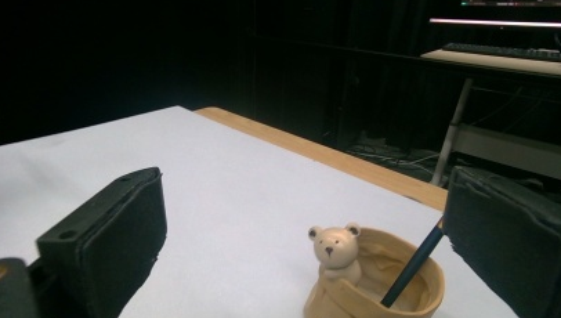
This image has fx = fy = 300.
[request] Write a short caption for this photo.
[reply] Bear-themed cup below a gripper
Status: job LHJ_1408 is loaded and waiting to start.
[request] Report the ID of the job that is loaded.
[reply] LHJ_1408
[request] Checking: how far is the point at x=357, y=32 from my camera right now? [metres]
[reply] 1.8
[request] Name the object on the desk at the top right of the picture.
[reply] A keyboard
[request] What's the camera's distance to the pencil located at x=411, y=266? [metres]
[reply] 0.2
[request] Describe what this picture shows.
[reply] Two dark gripper fingers reach over a white-covered table where a tan cup with a small bear figure holds a dark stick-like object.
